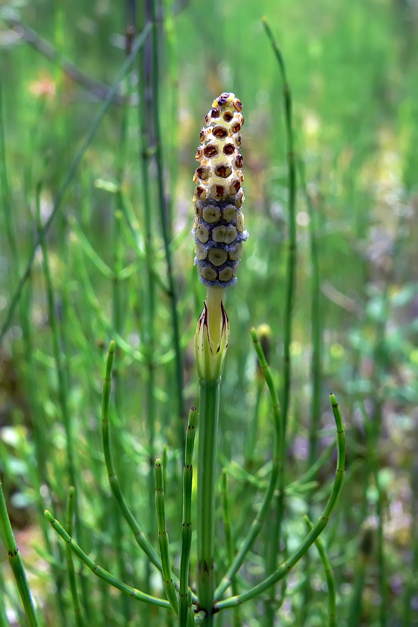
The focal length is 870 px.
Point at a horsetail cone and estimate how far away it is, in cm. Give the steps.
Position in the image: (217, 226)
Endpoints: (210, 379), (225, 93)
Size in the image = √((225 − 210)² + (379 − 93)²) = 286 px
Real size ≈ 3.8 cm
Depth = focal length × real size ÷ size in the image = 870 × 3.8 ÷ 286 = 11.6 cm
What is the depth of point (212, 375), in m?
0.123
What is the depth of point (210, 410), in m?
0.124
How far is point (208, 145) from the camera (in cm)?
11.4
